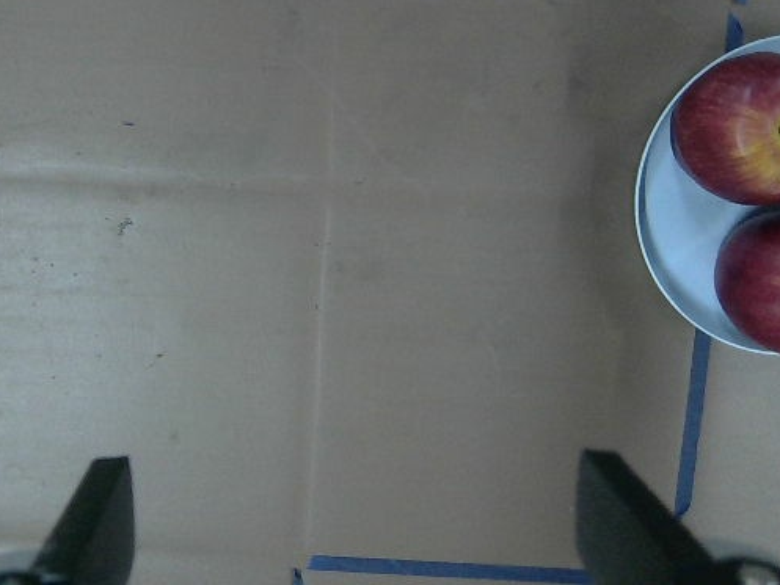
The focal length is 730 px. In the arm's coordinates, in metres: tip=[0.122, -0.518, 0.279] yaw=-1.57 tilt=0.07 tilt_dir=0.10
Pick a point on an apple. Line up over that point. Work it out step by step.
Apple: pixel (735, 115)
Spot straight below the gripper: (324, 291)
Error right in the image ≈ 0.200 m
Error up in the image ≈ 0.092 m
Image right, in the arm's axes = (cos(yaw), sin(yaw)) = (cos(-1.57), sin(-1.57)) = (0.001, -1.000)
Image up, in the arm's axes = (-sin(yaw), cos(yaw)) = (1.000, 0.001)
Move = error right × image right + error up × image up = 0.200 × (0.001, -1.000) + 0.092 × (1.000, 0.001) = (0.092, -0.200) m
New position = tip + move = (0.122, -0.518) + (0.092, -0.200) = (0.214, -0.718) m
Distance to move = √(0.092² + (-0.200)²) = 0.220 m
Lined up before the move (within 0.02 m)? 0.220 ≥ 0.02, so no
